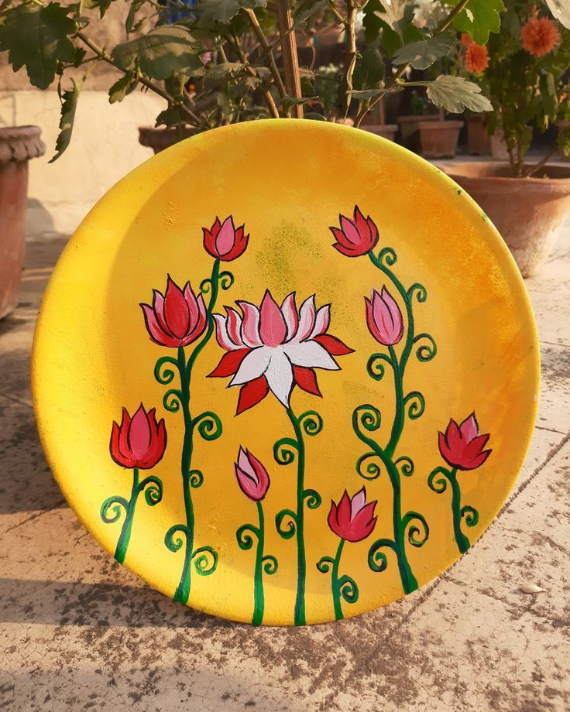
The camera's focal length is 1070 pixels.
[INFO] camera-to-yellow ceramic plate @ (285,372) distance: 573 mm
[INFO] sensor-to-point at (221,556) distance: 568 mm
[INFO] viewer distance to the point at (368,309): 568 mm
[INFO] lens-to-green leaf @ (160,53) distance: 624 mm
[INFO] d(the yellow ceramic plate @ (285,372), the green leaf @ (160,53)): 206 mm
[INFO] the point at (503,413) distance from lens: 560 mm
[INFO] Distance (the point at (503,413), the point at (221,556)): 167 mm
